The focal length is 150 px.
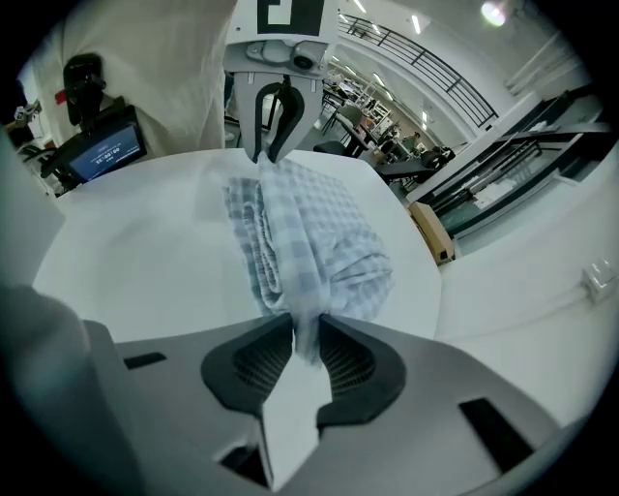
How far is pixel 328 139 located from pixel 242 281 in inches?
130.21

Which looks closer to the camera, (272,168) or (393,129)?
(272,168)

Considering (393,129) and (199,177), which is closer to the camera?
(199,177)

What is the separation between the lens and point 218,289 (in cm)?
12.9

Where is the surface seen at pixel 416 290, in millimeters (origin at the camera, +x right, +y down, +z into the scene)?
(290, 121, 322)

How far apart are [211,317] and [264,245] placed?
0.092 metres

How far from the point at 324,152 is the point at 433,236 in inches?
37.42

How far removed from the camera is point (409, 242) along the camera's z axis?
0.410m

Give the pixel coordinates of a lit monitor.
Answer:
(101, 144)

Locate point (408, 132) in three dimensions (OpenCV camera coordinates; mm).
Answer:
(3225, -3526, 3362)

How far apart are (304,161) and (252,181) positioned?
0.163 meters

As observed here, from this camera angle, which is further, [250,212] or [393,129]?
[393,129]

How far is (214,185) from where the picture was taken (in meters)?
0.174

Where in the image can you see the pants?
[309, 232]

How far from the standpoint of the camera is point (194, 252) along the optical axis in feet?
0.429

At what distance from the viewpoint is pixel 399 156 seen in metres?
2.839

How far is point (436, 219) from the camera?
596mm

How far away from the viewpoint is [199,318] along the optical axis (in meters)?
0.109

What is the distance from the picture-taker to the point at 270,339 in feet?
0.243
